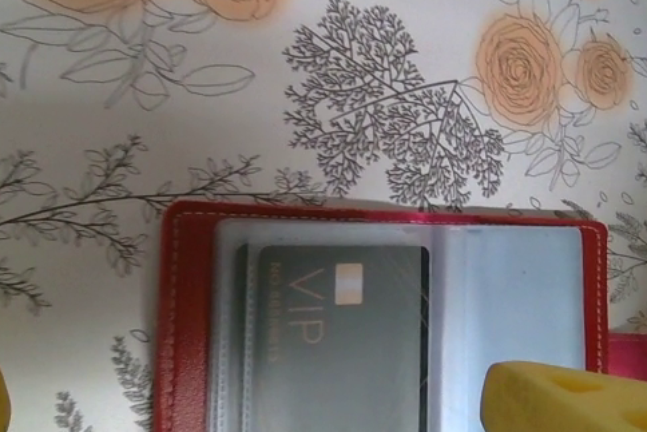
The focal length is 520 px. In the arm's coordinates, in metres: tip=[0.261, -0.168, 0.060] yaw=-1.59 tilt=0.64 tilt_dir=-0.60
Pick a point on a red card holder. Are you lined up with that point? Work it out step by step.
Red card holder: pixel (189, 225)
Going straight down, the gripper lands at: (196, 335)
Offset right in the picture ≈ -0.003 m
Offset up in the picture ≈ 0.029 m
Picture right, in the arm's axes = (cos(yaw), sin(yaw)) = (cos(-1.59), sin(-1.59)) = (-0.019, -1.000)
Picture up, in the arm's axes = (-sin(yaw), cos(yaw)) = (1.000, -0.019)
Move = offset right · picture right + offset up · picture up = -0.003 · (-0.019, -1.000) + 0.029 · (1.000, -0.019) = (0.029, 0.002) m
Target = tip + move = (0.261, -0.168) + (0.029, 0.002) = (0.290, -0.166) m
Length of the move = √(0.029² + 0.002²) = 0.029 m
Lined up (within 0.02 m)? 0.029 ≥ 0.02, so no
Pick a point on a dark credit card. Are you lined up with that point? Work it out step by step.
Dark credit card: pixel (334, 424)
Going straight down, the gripper lands at: (196, 335)
Offset right in the picture ≈ 0.041 m
Offset up in the picture ≈ -0.028 m
Picture right, in the arm's axes = (cos(yaw), sin(yaw)) = (cos(-1.59), sin(-1.59)) = (-0.019, -1.000)
Picture up, in the arm's axes = (-sin(yaw), cos(yaw)) = (1.000, -0.019)
Move = offset right · picture right + offset up · picture up = 0.041 · (-0.019, -1.000) + (-0.028) · (1.000, -0.019) = (-0.029, -0.040) m
Target = tip + move = (0.261, -0.168) + (-0.029, -0.040) = (0.232, -0.208) m
Length of the move = √((-0.029)² + (-0.040)²) = 0.049 m
Lined up (within 0.02 m)? 0.049 ≥ 0.02, so no
